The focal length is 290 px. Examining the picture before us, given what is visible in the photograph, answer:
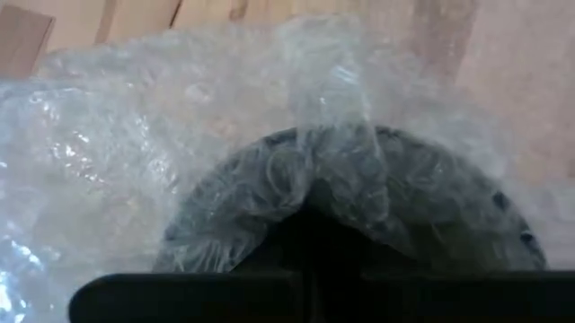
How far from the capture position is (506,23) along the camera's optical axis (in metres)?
0.139

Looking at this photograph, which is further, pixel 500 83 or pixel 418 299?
pixel 500 83

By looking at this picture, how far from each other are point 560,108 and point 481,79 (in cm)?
3.6

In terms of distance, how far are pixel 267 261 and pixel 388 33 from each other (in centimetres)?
13.3

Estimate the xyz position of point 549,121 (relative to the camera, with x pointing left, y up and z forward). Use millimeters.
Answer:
(-122, 19, 134)

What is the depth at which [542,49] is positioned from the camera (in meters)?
0.136

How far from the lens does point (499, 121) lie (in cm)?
13.5

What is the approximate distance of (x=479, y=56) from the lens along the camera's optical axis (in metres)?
0.140

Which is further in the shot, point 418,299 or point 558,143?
point 558,143

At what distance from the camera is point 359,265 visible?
60mm

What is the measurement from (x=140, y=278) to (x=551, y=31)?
18.9 cm

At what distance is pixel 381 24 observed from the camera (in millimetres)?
148

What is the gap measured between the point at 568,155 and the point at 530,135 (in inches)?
0.69

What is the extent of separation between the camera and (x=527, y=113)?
136mm

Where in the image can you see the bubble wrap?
(334, 183)

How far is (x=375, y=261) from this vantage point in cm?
6.1

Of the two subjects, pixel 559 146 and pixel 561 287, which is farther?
pixel 559 146

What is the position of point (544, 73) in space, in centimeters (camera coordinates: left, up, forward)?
(-12.1, 4.2, 13.5)
